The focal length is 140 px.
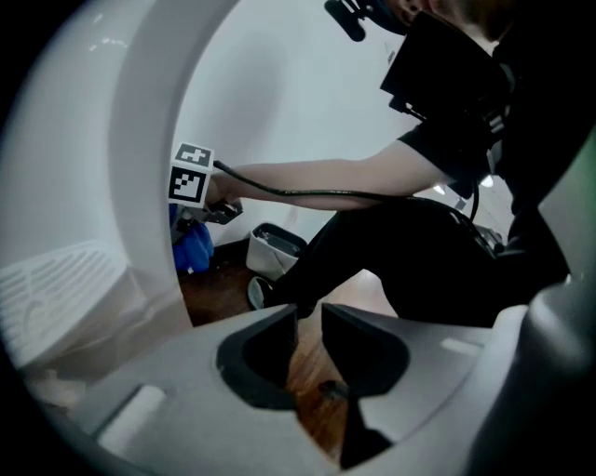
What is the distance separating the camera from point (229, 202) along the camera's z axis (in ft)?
0.839

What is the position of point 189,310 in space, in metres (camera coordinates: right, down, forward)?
(-0.355, 0.230, 0.341)

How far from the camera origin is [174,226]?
202 mm

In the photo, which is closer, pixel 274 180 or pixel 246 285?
pixel 274 180

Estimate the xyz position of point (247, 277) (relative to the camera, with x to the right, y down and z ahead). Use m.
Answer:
(-0.228, 0.167, 0.543)

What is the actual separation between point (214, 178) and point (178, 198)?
70 millimetres

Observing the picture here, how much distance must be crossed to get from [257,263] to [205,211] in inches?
14.63

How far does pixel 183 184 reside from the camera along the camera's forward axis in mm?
158

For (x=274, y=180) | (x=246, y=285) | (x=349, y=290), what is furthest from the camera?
(x=349, y=290)

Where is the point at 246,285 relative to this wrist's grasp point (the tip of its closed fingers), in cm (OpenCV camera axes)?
(-22.9, 13.9, 40.3)

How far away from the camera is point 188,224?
223 mm

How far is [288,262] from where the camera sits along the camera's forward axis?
1.718ft

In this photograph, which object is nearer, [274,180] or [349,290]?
[274,180]

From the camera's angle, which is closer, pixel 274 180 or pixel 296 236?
pixel 274 180

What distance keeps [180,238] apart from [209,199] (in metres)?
0.102

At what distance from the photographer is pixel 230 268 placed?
0.537m

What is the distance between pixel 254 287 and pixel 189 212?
1.278 ft

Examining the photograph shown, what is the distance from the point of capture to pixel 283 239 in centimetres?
66.7

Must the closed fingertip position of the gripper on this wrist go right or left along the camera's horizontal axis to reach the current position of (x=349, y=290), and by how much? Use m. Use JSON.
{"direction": "right", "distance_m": 0.269}

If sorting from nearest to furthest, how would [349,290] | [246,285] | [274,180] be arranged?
[274,180], [246,285], [349,290]

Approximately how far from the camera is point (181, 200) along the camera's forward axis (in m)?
0.170

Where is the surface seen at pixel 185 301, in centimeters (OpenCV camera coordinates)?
(-37.7, 20.9, 35.2)

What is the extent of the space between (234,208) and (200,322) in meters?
0.367

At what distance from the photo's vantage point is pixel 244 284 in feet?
1.694

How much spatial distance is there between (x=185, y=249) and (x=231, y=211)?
0.409 ft

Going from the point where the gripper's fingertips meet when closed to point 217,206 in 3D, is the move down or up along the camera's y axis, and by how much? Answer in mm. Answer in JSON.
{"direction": "up", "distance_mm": 111}

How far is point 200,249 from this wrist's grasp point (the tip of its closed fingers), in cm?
26.4
